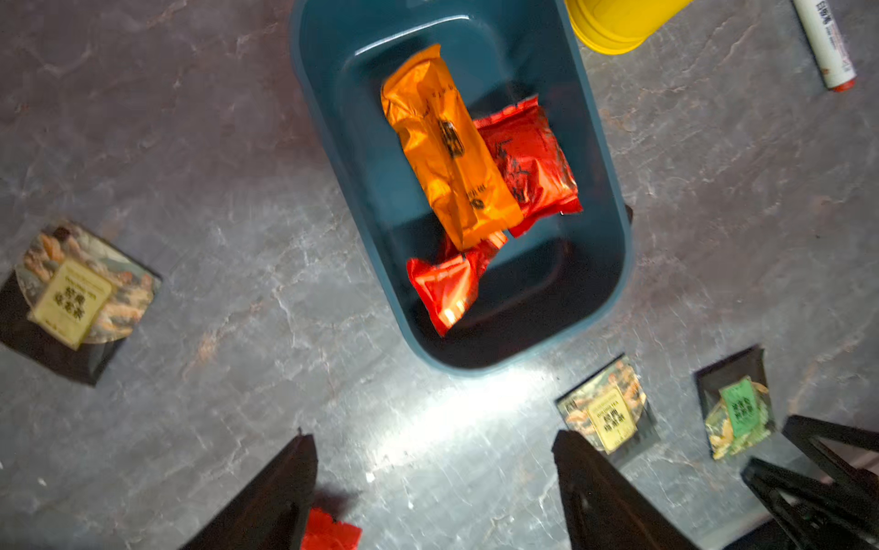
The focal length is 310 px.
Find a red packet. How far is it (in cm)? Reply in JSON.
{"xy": [517, 134], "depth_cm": 21.7}
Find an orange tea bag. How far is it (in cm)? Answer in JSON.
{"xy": [474, 205], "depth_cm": 21.4}
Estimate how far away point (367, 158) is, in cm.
23.7
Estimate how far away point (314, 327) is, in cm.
24.4
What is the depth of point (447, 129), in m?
0.217
